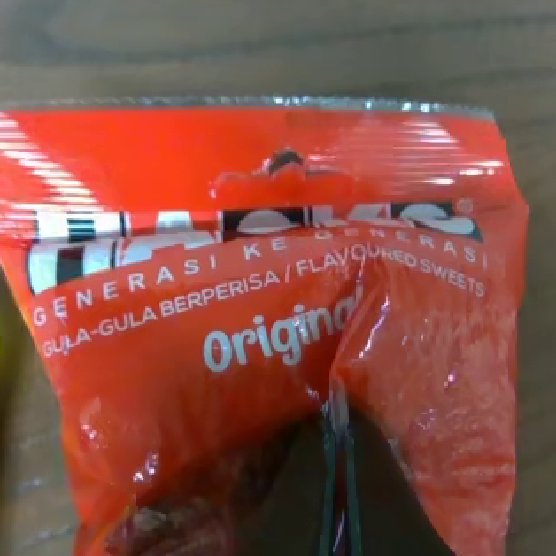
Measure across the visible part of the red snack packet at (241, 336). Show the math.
Real size ≈ 9.3 cm
Endpoints: (34, 336), (514, 336)
Size in pixels = 514 − 34 = 480 px
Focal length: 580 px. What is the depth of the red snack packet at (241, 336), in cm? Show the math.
Depth = focal length × real size ÷ size in pixels = 580 × 9.3 ÷ 480 = 11.2 cm
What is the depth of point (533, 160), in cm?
15.4
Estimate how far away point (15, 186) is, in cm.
12.5
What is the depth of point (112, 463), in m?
0.098
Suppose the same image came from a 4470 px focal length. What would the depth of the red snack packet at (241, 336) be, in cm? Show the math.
Depth = focal length × real size ÷ size in pixels = 4470 × 9.3 ÷ 480 = 86.6 cm
